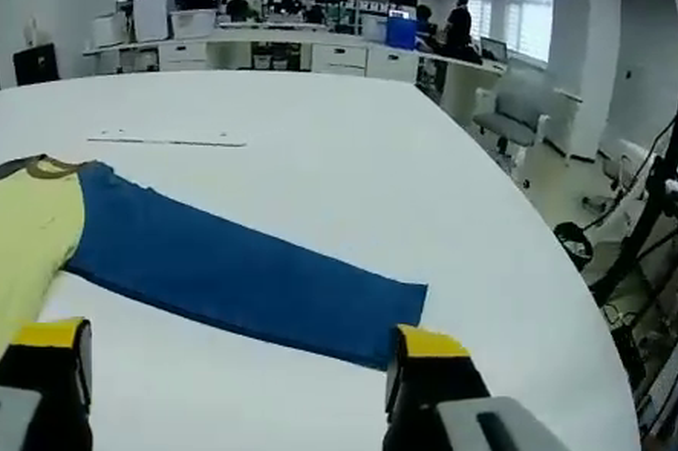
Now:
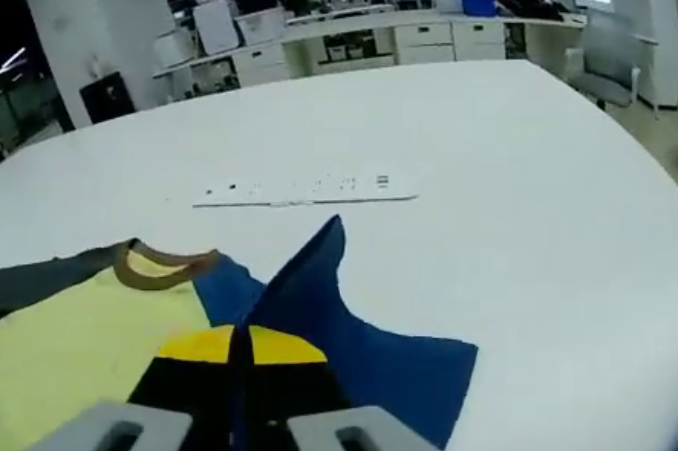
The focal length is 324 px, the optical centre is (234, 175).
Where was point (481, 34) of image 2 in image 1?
[394, 63]
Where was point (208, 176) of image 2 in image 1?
[105, 124]
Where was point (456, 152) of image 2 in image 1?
[291, 127]
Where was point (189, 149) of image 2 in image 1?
[97, 107]
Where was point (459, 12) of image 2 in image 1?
[381, 42]
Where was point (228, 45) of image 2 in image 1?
[158, 36]
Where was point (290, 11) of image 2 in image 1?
[227, 15]
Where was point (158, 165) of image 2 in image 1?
[71, 116]
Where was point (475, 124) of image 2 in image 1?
[319, 114]
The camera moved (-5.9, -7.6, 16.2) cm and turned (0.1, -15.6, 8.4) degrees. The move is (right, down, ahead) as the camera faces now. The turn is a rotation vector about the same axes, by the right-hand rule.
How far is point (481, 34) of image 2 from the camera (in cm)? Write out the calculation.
Match in image 1: (394, 63)
Lens distortion: too large to triangulate
Estimated depth ≈ 147.1 cm
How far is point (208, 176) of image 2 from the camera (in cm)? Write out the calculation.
Match in image 1: (105, 124)
Lens distortion: too large to triangulate
Estimated depth ≈ 49.8 cm
